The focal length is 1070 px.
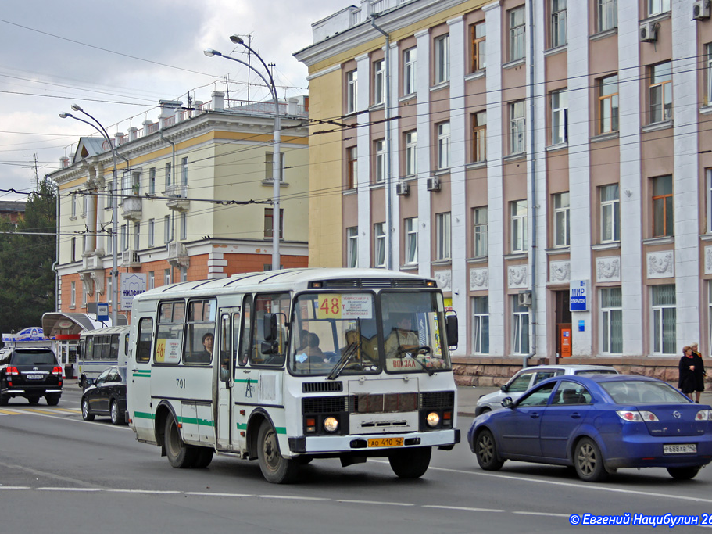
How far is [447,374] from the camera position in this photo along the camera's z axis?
13.1m

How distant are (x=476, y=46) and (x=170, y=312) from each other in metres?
24.2

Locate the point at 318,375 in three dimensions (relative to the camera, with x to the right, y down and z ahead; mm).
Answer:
(-439, 1270, 12468)

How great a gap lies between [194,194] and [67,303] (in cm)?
2232

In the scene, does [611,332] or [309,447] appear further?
[611,332]

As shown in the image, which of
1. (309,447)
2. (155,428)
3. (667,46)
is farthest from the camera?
(667,46)

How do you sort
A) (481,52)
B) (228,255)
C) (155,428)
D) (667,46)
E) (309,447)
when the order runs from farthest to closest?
(228,255) > (481,52) > (667,46) > (155,428) > (309,447)

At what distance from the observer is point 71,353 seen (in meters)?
68.4

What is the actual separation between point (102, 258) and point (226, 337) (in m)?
56.8

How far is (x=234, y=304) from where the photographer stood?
13960 mm

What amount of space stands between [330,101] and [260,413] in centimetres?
3308

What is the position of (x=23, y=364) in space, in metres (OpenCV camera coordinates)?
(-10.75, 3.15, 34.56)

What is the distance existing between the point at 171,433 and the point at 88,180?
5660 centimetres

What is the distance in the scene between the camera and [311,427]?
12.3 meters

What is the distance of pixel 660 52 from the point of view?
98.2 feet

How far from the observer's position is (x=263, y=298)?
525 inches

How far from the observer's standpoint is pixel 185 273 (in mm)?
58570

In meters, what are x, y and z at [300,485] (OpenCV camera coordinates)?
(-0.67, 2.65, 12.92)

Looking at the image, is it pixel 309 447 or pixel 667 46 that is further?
pixel 667 46

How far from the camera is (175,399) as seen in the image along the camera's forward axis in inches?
605

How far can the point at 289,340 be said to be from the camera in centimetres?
1261

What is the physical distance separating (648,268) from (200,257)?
104ft

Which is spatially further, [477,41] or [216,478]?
[477,41]
